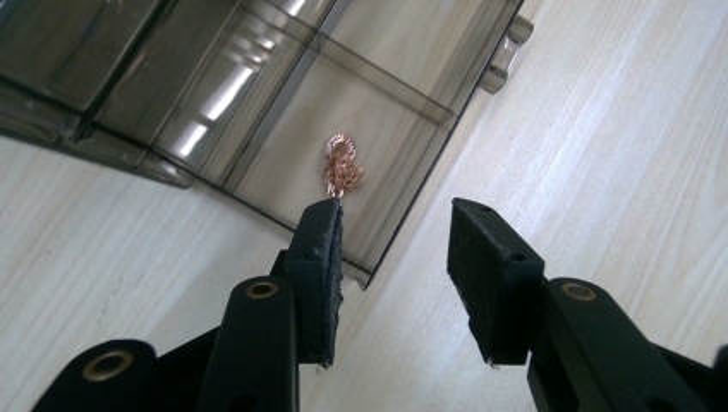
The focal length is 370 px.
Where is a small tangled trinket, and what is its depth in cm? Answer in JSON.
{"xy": [342, 172], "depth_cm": 16.2}
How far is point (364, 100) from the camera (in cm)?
16.8
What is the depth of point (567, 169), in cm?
17.2
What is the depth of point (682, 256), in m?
0.173
